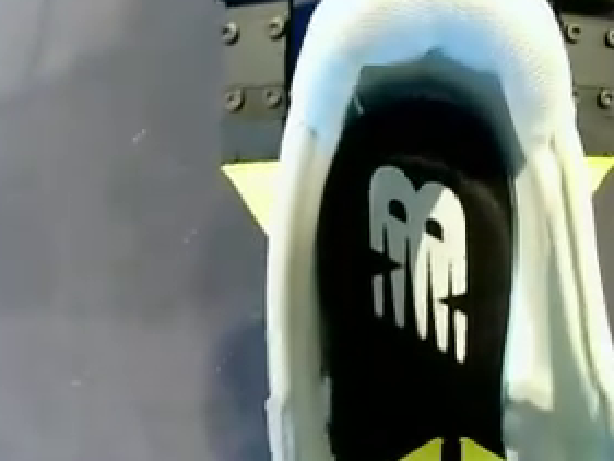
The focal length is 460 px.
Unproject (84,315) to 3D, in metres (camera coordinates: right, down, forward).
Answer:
(-0.112, 0.037, 0.204)

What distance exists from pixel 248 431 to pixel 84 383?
91 mm

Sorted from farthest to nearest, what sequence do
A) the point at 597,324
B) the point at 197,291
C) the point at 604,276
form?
the point at 197,291 > the point at 604,276 > the point at 597,324

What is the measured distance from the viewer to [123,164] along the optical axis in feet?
0.656

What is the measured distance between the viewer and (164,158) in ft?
0.640

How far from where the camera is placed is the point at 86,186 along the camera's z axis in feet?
0.670

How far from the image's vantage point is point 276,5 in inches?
4.93

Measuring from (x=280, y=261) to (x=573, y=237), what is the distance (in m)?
0.062

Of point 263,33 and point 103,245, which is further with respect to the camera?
point 103,245

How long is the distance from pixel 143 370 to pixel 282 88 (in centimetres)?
14.0

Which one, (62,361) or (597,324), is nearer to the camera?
(597,324)

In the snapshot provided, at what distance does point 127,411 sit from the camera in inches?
7.83

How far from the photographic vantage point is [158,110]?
0.645ft

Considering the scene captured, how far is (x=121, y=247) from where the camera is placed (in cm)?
19.9

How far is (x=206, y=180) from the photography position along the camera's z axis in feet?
0.625

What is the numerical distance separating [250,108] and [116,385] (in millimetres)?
147

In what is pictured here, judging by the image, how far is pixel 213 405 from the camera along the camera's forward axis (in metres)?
0.189

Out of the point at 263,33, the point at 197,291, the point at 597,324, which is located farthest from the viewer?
the point at 197,291

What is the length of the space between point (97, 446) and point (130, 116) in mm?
159

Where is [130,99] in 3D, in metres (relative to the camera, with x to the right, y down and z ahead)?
(-0.087, -0.061, 0.200)

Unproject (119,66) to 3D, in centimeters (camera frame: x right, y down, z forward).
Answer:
(-9.6, -7.8, 20.3)

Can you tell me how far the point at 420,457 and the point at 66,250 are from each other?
0.620 feet

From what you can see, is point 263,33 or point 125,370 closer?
point 263,33
